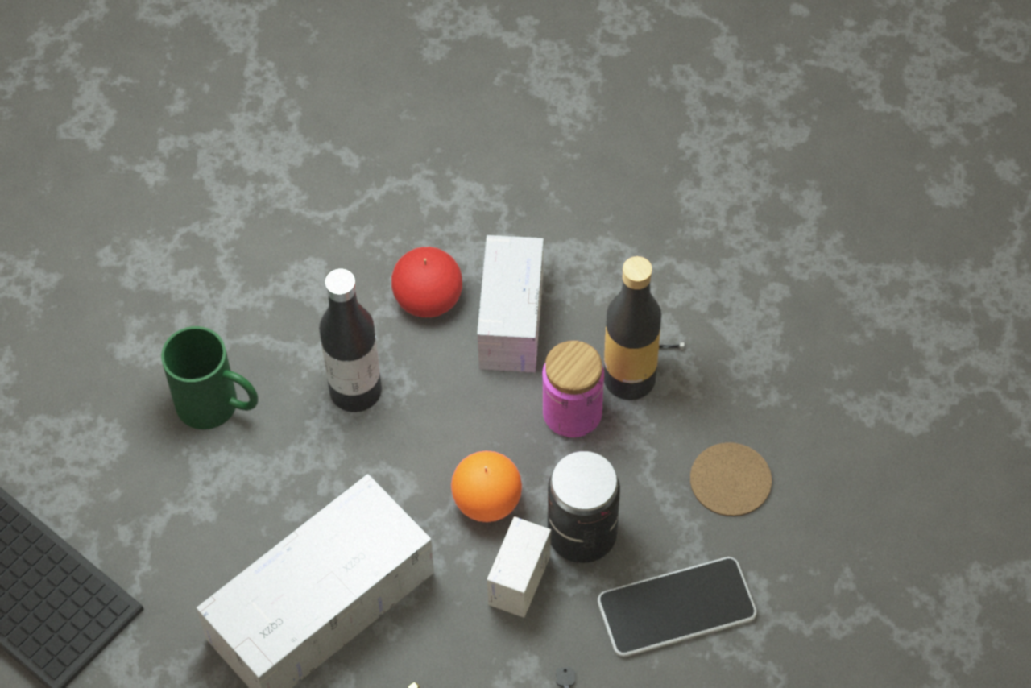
In this image, the depth of the jar at (573, 389) is roughly two hundred forty-one centimetres.
From the viewpoint of this photo, the spot at (72, 558) is two hundred forty-two centimetres away.
The range from the camera to the spot at (498, 216) is two hundred sixty-six centimetres.
The camera is separated from the box at (511, 304) by two hundred fifty centimetres.
The distance from the camera to the spot at (23, 623) comes out to two hundred thirty-eight centimetres.
Checking the spot at (638, 305) against the spot at (184, 62), the farther from the camera turns out to be the spot at (184, 62).
Between the spot at (498, 216) and the jar at (573, 389), the distance is thirty-three centimetres.
